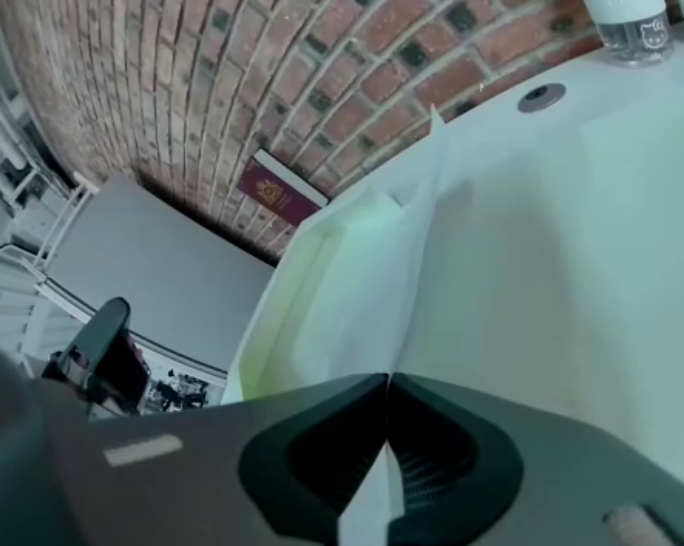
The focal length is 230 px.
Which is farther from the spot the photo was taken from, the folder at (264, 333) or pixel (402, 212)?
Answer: the folder at (264, 333)
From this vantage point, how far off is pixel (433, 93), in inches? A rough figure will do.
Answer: about 11 inches
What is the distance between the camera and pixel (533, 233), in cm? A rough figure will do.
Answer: about 12 centimetres
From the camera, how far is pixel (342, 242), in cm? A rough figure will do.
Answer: about 39 centimetres
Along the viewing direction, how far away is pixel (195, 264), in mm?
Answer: about 881 millimetres
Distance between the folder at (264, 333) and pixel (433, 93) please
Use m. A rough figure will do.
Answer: about 0.48 metres
